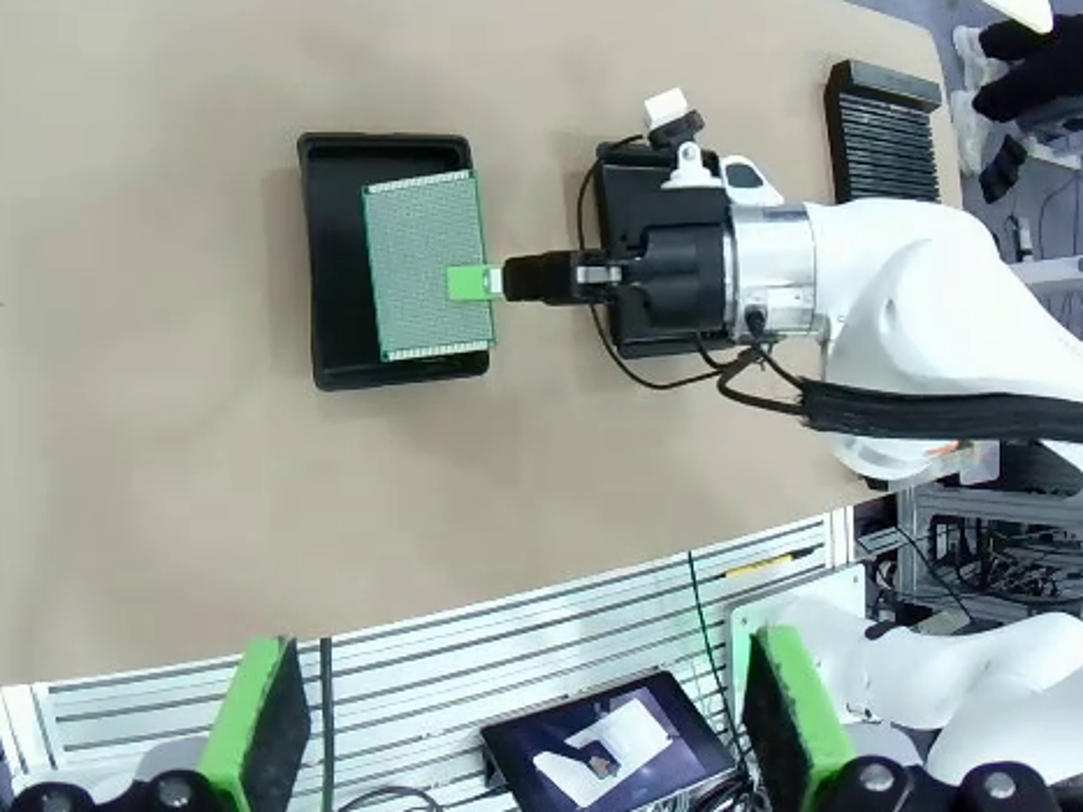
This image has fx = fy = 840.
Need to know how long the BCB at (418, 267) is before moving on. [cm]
About 12.1 cm, I think.
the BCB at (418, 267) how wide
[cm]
Something like 7.7 cm.
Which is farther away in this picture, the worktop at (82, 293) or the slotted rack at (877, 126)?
The slotted rack is the farther one.
